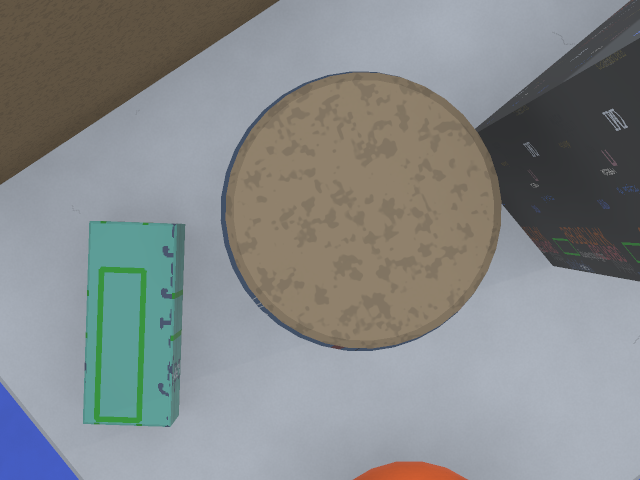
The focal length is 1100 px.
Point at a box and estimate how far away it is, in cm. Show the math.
Location: (133, 323)
Edge pixels: (130, 425), (137, 222)
Apparent size = sqrt((137 - 130)**2 + (425 - 222)**2) = 203 px
Real size ~ 6.9 cm
Depth = focal length * real size / apparent size = 1100 * 6.9 / 203 = 37.4 cm
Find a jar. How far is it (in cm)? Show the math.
Location: (360, 211)
Edge pixels: (361, 72), (361, 350)
Apparent size = 350 - 72 = 278 px
Real size ~ 6.3 cm
Depth = focal length * real size / apparent size = 1100 * 6.3 / 278 = 24.9 cm
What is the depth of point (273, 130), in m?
0.248
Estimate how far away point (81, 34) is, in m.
0.287
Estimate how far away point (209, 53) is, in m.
0.398
